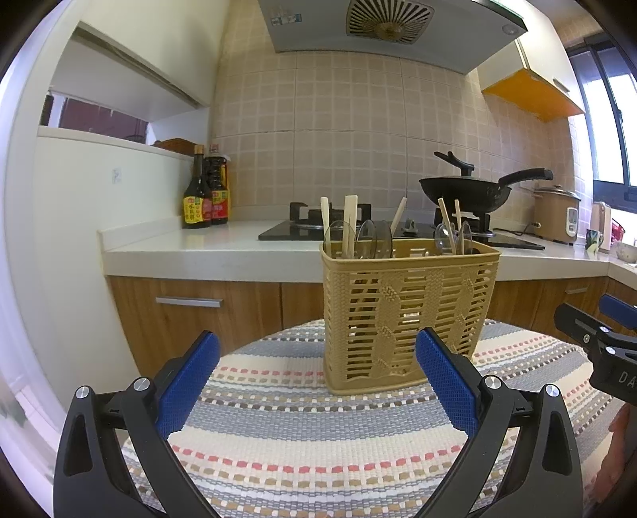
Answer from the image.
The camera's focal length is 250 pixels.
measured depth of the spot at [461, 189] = 56.3 centimeters
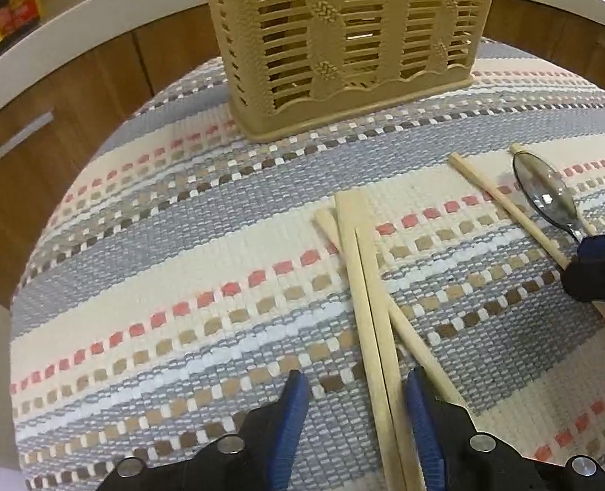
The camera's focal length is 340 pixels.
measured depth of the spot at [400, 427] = 10.9 centimeters
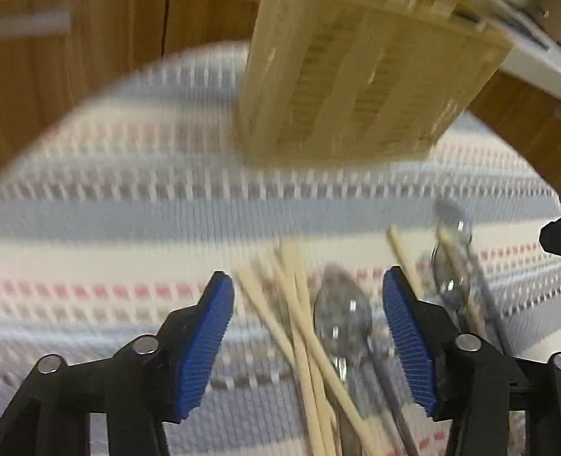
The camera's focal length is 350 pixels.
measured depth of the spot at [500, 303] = 24.7 centimeters
